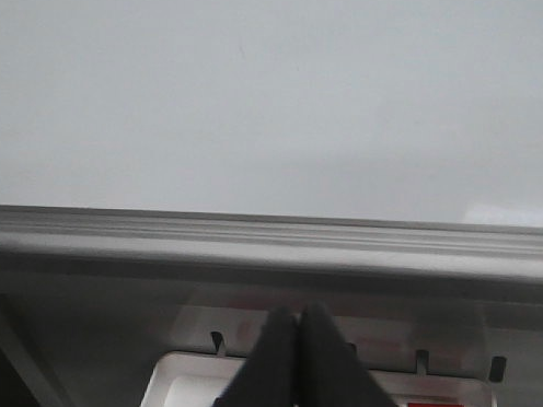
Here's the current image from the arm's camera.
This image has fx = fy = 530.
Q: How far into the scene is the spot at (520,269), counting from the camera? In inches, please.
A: 7.7
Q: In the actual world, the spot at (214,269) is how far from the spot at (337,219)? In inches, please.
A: 2.3
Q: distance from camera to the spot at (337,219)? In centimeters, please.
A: 20.7
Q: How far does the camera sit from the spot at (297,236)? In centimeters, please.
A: 20.9
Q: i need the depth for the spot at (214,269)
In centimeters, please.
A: 22.7
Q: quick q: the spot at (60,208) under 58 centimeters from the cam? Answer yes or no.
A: yes
